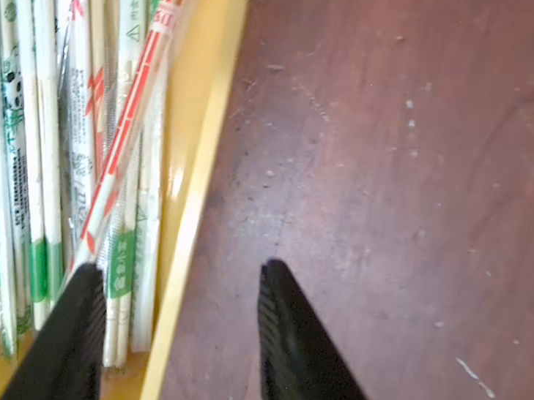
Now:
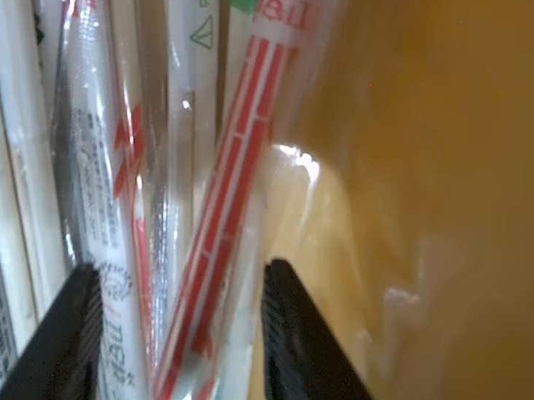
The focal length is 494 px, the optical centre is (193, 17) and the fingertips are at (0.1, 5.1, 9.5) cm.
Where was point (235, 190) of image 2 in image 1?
[134, 101]
